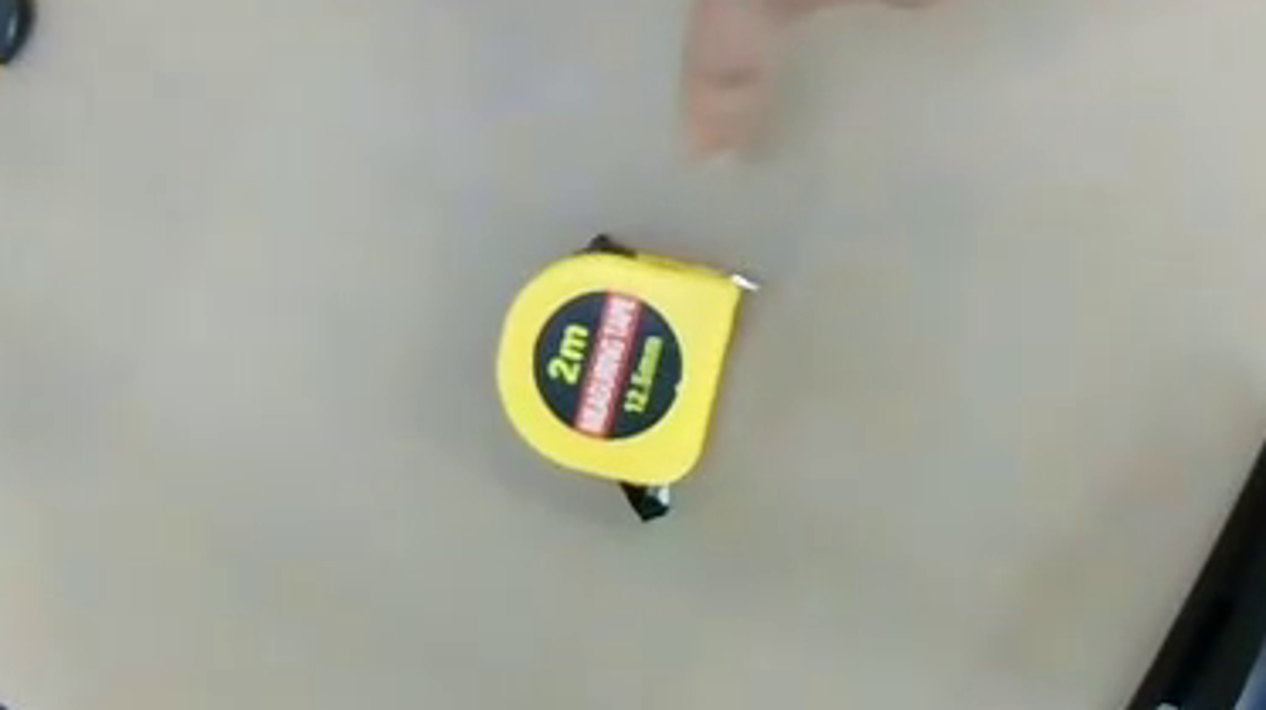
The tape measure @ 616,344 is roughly 58 millimeters across.
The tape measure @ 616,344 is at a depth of 312 millimeters.
